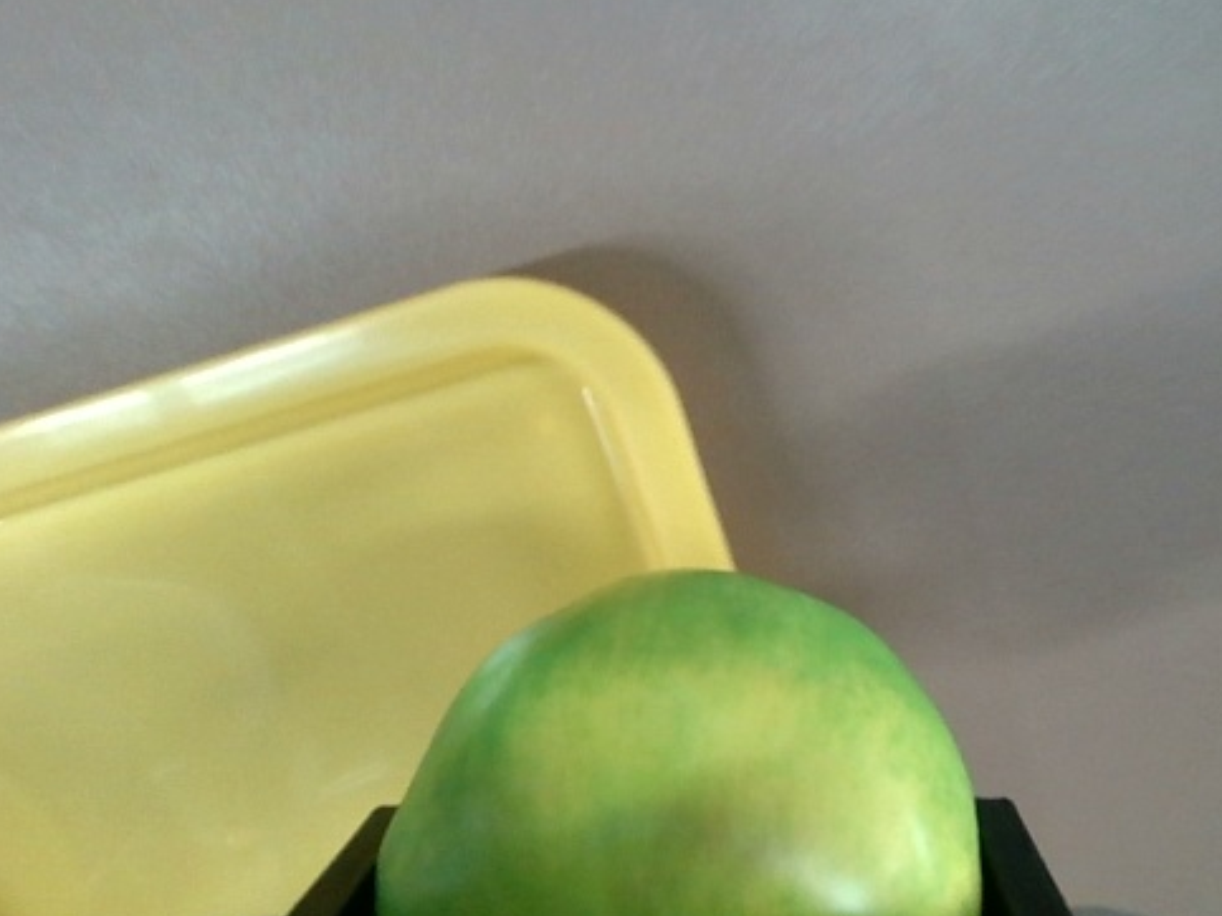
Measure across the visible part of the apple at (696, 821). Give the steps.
Physical size ≈ 7.4 cm
Edge pixels: (393, 821), (975, 821)
Apparent size = 975 - 393 = 582 px
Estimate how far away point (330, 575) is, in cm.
23.8
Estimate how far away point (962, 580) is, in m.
0.25
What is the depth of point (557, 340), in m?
0.20
